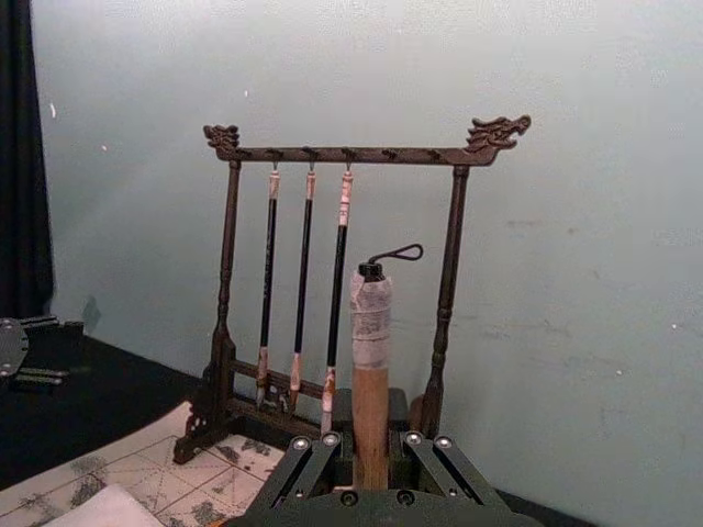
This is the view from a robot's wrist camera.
Estimate the real-world distance between point x=141, y=396 and point x=255, y=271.
Answer:
About 24.3 centimeters
What's the z-distance of point x=486, y=361 from the camera?
Answer:
About 47.1 centimeters
Would point x=141, y=396 be more than 50 centimeters from the camera in this shot?
Answer:
Yep
how far away is point x=60, y=421 from point x=486, y=361
Answer:
About 52.4 centimeters
distance camera point x=60, y=421
Answer:
About 53.9 centimeters
Point x=220, y=318 is how far from the camera?
Answer:
About 49.0 centimeters
Could you estimate how far point x=577, y=41 is from the camera?
Answer:
About 40.6 centimeters
Give me the direct distance from point x=220, y=318 to point x=274, y=366.
Answer:
About 16.3 centimeters
